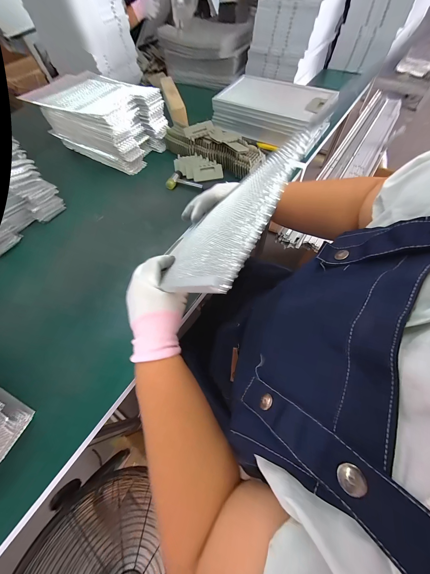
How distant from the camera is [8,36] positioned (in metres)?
1.396

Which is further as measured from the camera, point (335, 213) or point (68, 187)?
point (68, 187)

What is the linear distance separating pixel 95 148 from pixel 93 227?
260mm

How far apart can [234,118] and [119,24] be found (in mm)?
582

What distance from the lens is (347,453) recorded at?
12.2cm

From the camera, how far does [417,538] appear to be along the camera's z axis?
92 millimetres

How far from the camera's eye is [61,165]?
0.649 m

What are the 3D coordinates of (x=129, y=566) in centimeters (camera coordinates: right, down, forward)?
(-18.8, 61.0, 43.9)

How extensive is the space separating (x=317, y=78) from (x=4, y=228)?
1.276 meters

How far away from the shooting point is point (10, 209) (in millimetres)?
468

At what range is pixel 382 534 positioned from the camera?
9.9cm

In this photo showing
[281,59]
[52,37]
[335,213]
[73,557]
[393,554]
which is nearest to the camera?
[393,554]

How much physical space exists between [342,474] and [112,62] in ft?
4.104

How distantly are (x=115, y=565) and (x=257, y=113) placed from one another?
3.909 ft

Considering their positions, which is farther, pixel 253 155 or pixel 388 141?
pixel 388 141

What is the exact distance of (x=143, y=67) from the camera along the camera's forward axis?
87.2cm

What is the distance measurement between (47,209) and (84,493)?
75.9 cm

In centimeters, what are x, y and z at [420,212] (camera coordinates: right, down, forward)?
(19.2, -7.0, 18.8)

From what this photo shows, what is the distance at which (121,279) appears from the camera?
0.448 meters

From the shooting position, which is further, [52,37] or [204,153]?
[52,37]

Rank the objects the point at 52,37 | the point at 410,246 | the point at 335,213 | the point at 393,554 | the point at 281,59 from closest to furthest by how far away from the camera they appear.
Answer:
the point at 393,554, the point at 410,246, the point at 335,213, the point at 281,59, the point at 52,37

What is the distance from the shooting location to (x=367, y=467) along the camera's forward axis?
11.4 centimetres

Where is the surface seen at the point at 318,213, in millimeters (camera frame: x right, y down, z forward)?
(187, -134, 365)
